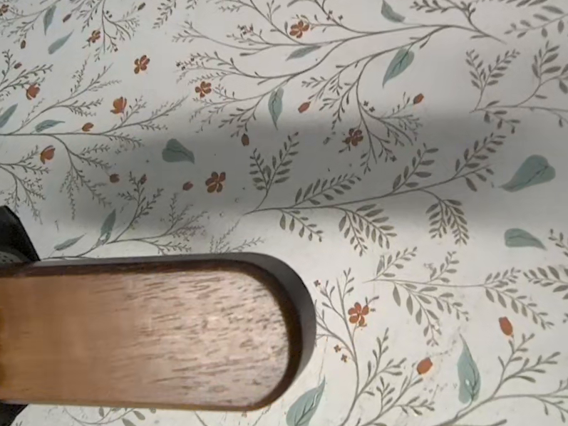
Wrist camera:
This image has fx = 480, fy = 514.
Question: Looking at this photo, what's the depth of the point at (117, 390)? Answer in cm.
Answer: 17.1

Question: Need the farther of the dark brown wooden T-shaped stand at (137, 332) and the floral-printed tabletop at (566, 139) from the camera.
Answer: floral-printed tabletop

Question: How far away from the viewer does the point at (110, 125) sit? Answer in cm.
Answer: 42.3

